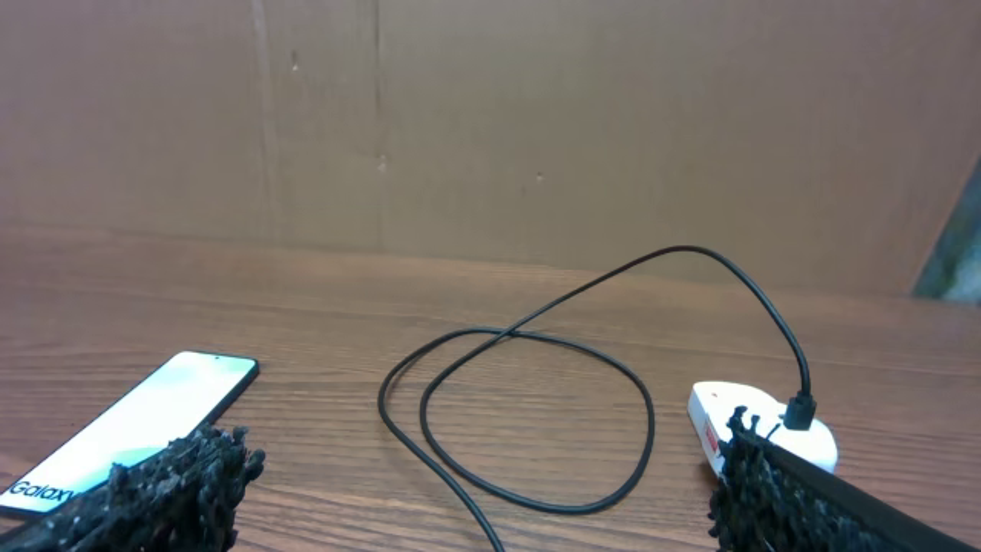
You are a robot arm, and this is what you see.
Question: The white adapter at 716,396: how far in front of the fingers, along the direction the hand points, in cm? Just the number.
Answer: 23.1

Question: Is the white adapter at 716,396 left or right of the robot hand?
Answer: right

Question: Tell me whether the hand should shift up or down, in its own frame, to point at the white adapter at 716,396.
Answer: down

